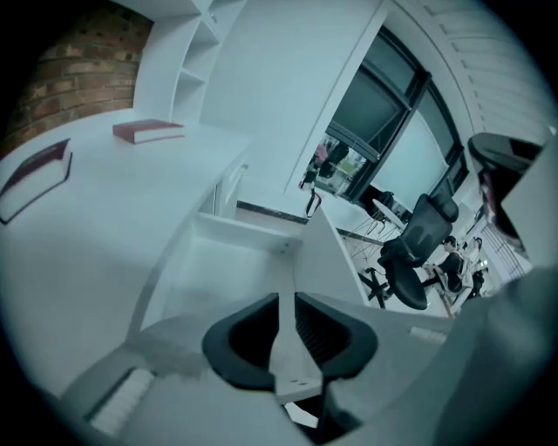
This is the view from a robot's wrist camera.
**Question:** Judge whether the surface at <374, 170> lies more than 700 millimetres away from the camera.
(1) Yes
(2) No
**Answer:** (1) Yes

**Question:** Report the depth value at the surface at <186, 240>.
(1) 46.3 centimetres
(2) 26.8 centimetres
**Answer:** (2) 26.8 centimetres

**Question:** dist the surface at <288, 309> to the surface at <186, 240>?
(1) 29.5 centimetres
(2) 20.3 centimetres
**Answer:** (1) 29.5 centimetres

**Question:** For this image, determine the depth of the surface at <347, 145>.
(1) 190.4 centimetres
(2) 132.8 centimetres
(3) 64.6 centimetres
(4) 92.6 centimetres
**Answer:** (2) 132.8 centimetres

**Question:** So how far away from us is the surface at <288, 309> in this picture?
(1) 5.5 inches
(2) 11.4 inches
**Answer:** (2) 11.4 inches

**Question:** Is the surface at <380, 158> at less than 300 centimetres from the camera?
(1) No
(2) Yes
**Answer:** (2) Yes

